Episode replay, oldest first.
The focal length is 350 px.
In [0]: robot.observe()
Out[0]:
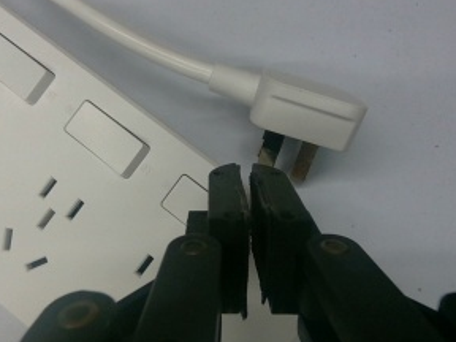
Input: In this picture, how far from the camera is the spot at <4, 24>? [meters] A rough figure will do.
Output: 0.12
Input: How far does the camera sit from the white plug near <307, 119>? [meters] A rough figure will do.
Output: 0.11
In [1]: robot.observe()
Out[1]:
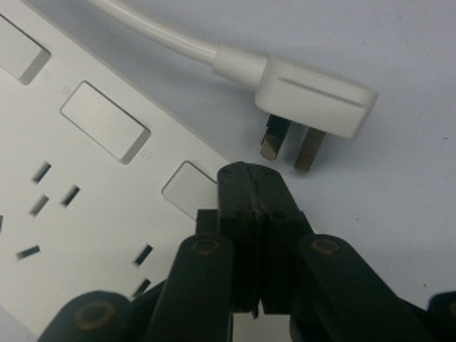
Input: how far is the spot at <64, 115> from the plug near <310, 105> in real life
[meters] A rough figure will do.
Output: 0.08
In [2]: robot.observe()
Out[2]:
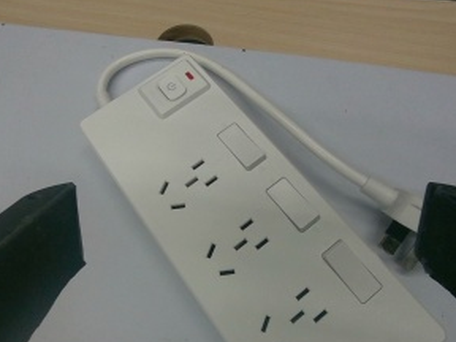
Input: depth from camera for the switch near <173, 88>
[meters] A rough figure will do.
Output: 0.21
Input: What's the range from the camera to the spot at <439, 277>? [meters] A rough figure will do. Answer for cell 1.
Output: 0.13
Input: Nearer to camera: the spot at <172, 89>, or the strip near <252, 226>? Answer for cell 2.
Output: strip near <252, 226>
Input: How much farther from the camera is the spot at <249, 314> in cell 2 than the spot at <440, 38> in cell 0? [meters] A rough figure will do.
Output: 0.02
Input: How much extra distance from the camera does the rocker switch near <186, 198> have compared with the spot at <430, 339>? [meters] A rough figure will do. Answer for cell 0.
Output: 0.07
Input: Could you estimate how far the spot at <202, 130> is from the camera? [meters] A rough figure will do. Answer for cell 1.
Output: 0.14
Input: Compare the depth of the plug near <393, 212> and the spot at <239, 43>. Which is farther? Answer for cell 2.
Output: spot at <239, 43>
